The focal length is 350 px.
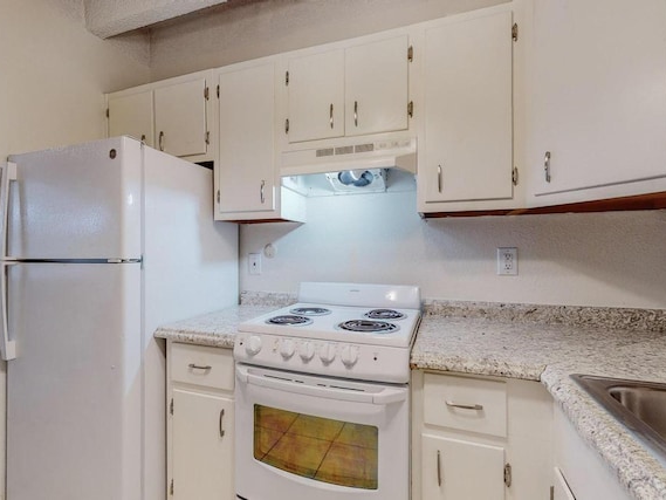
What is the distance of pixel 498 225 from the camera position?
5.67 feet

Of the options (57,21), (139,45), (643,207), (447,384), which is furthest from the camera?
(139,45)

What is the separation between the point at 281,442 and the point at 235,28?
236 centimetres

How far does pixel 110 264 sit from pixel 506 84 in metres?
1.74

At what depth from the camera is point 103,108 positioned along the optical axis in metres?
2.11

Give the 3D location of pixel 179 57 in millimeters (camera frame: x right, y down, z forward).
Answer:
(-1050, -1310, 2385)

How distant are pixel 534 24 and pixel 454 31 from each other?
11.6 inches

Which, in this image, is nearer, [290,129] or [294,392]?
[294,392]

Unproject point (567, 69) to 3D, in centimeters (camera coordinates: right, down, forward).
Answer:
(78, -60, 120)

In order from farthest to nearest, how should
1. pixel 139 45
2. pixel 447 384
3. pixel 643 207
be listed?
pixel 139 45 → pixel 643 207 → pixel 447 384

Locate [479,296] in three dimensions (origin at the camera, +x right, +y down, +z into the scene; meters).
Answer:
(0.71, 0.23, 1.75)

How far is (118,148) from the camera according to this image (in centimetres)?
138

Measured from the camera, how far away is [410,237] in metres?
1.86

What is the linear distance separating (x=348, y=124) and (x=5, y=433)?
216 cm

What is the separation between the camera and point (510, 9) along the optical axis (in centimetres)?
142

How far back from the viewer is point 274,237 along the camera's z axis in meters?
2.12

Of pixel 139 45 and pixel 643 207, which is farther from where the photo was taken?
pixel 139 45

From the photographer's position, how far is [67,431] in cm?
146

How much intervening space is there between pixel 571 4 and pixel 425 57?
1.71 feet

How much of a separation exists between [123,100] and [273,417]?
197 centimetres

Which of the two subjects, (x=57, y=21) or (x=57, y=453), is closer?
(x=57, y=453)

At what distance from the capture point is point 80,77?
6.54 feet

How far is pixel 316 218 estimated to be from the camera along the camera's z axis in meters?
2.02
